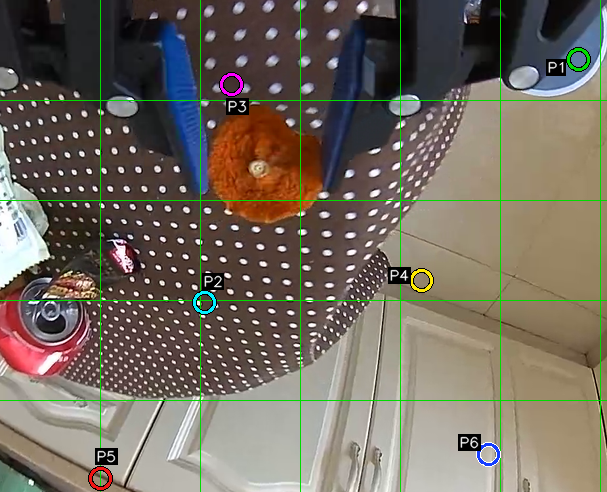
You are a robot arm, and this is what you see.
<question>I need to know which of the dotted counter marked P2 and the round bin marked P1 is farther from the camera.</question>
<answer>The round bin.</answer>
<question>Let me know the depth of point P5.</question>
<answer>Approximately 0.522 m.</answer>
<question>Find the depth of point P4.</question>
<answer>Approximately 1.093 m.</answer>
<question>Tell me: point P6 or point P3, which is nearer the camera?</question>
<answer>Point P3.</answer>
